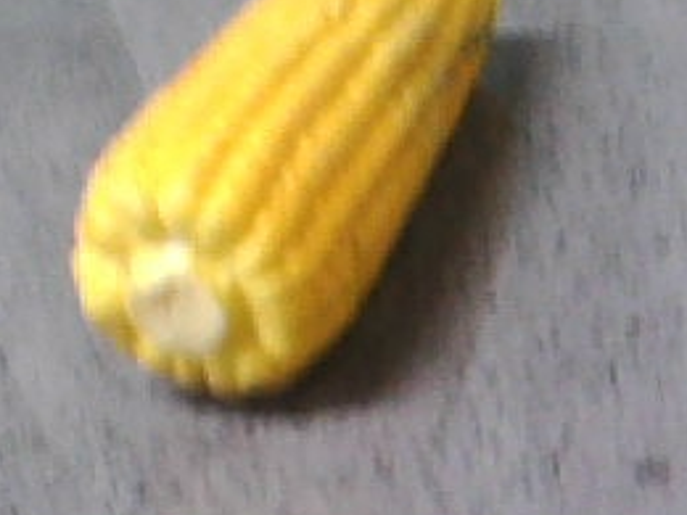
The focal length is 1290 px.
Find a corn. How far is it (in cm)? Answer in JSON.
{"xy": [247, 207], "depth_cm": 20.8}
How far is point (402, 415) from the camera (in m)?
0.225
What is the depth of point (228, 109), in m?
0.223
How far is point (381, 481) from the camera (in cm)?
21.2
